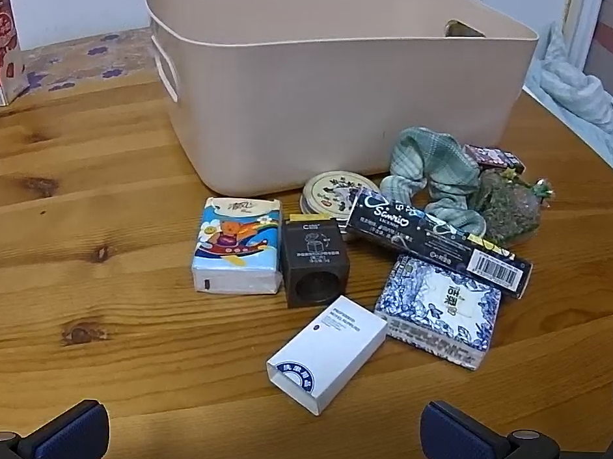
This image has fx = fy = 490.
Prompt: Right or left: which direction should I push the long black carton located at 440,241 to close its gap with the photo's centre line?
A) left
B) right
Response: A

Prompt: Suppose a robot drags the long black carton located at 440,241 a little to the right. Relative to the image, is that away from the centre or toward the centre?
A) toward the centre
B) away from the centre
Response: B

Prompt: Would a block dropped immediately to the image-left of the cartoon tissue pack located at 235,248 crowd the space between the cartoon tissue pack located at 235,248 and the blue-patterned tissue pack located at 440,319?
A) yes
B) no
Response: B

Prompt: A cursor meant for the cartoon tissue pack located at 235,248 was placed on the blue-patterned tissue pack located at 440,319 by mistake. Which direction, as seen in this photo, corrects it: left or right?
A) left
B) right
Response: A

